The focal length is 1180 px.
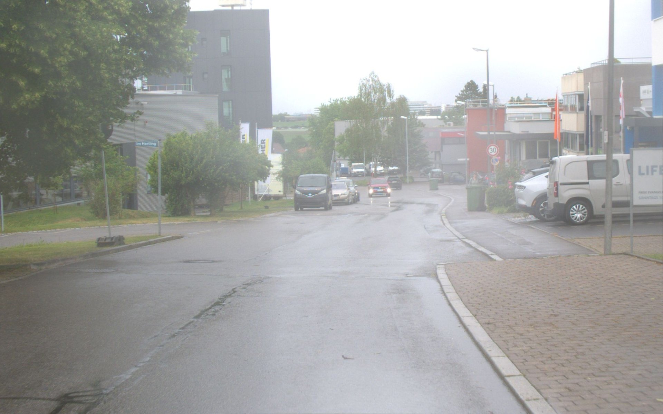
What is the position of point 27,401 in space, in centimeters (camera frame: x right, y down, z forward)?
(-212, 138, 829)

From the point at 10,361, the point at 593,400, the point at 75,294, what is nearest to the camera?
the point at 593,400

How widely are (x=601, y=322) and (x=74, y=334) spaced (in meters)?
5.32

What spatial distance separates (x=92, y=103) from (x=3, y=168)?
368 cm

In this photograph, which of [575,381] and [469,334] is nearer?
[575,381]

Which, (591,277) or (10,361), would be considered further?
(591,277)

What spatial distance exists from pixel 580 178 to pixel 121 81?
1400 cm

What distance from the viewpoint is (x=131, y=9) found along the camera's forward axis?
794 inches

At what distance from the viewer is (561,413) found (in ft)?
25.0

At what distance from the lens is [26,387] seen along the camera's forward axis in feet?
28.5

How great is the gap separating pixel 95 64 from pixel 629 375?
12.9 m

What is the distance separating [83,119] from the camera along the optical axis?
19632 mm

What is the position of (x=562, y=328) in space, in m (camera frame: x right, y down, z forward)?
(2.30, 1.23, 11.67)

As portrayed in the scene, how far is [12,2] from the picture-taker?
1689 centimetres

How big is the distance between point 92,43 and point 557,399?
12491 mm

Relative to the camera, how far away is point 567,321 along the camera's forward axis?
39.9ft

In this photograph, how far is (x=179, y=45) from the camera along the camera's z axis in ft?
73.5

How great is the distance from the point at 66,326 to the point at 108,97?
30.4 feet

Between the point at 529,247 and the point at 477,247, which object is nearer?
the point at 529,247

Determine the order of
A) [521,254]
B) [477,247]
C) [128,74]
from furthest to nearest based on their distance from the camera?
[477,247]
[521,254]
[128,74]

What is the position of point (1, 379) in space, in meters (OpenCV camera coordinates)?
(-2.50, 1.34, 9.03)

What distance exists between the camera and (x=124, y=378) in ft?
30.1

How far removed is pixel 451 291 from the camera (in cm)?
1639
